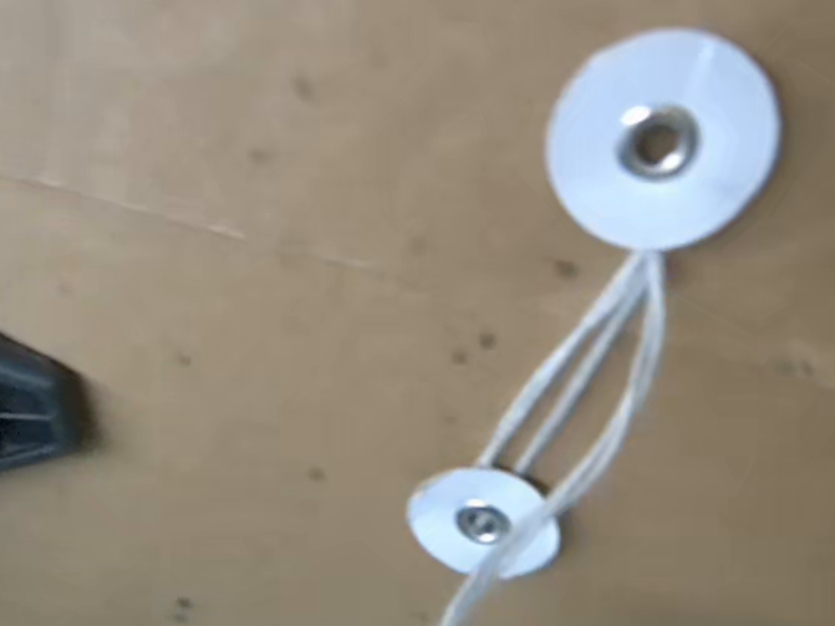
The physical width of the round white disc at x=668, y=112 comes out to 22 mm.
